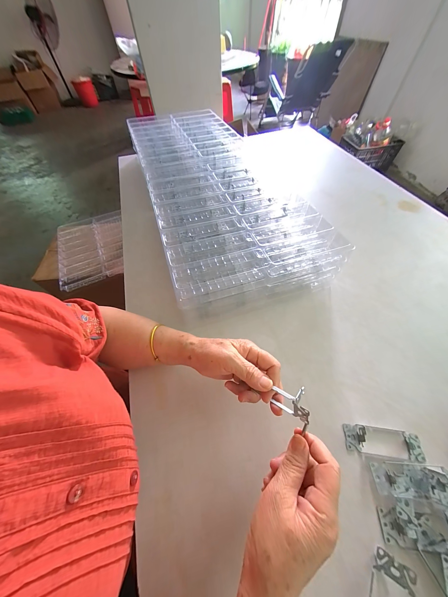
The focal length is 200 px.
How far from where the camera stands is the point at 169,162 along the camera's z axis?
0.557 meters

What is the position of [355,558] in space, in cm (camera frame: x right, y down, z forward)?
(15.8, 31.3, 23.9)

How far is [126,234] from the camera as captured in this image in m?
0.571

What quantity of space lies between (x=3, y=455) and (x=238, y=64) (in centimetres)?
248.0

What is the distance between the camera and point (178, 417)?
1.072 feet

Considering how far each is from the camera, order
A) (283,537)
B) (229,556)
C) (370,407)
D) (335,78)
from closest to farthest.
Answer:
(283,537), (229,556), (370,407), (335,78)

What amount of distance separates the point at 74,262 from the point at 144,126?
60.2 centimetres

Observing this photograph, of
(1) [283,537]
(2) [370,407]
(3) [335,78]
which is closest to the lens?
(1) [283,537]

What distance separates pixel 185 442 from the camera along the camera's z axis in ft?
1.014

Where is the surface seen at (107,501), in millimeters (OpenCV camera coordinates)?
(-113, 197, 193)

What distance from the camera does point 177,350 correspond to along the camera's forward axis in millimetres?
307

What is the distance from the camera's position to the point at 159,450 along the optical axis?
0.988 feet

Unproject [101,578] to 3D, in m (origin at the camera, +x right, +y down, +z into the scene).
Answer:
(-0.102, 0.232, 0.165)

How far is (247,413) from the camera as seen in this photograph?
1.081ft

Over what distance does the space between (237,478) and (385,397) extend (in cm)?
26.8

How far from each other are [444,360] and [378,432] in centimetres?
19.0

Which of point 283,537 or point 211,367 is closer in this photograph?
point 283,537

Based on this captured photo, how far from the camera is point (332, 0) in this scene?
158.8 centimetres

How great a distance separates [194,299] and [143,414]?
0.203 metres

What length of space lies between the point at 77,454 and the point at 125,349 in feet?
0.503

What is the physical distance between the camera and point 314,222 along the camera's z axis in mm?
433

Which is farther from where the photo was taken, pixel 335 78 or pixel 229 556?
pixel 335 78

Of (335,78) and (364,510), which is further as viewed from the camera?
(335,78)
